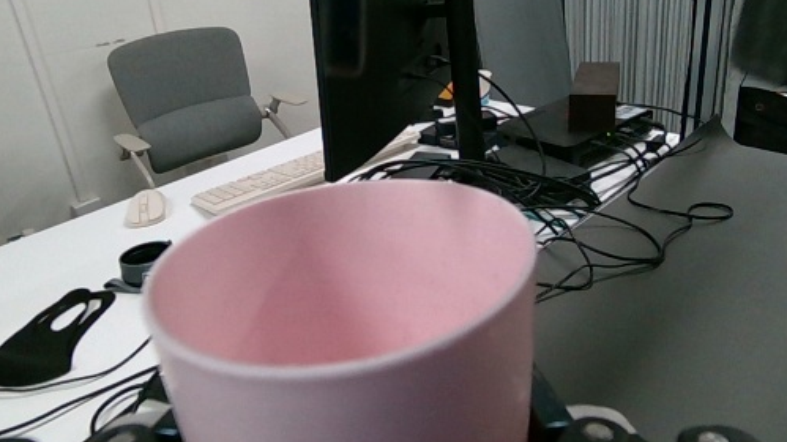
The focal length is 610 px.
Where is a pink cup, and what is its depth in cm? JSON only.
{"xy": [341, 329], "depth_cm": 14.3}
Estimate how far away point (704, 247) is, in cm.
80.0
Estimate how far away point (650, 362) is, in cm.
61.1
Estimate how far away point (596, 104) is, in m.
1.075
